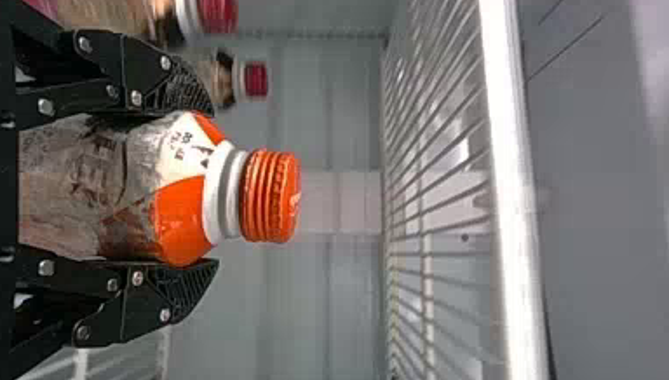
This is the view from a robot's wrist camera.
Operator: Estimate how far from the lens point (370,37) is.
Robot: It's roughly 52.9 centimeters from the lens.
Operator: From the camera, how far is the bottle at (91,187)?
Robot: Close to 13.4 centimeters.
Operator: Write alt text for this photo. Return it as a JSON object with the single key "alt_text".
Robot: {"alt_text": "A black gripper holding a bottle with an orange cap beside a white wire rack, with red-capped bottles behind it."}
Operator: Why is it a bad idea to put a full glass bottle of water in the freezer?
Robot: Water expands as it freezes, so the glass can crack or shatter.
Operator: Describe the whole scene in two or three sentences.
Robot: A black gripper holds a bottle with a bright orange cap, which appears sideways in the view. Behind it are other bottles with reddish caps, partly in view. A white wire rack stands out against a pale grey interior that looks like a fridge.
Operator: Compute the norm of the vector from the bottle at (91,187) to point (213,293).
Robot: Roughly 38.7 centimeters in a straight line.
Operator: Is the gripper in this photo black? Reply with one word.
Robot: Yes
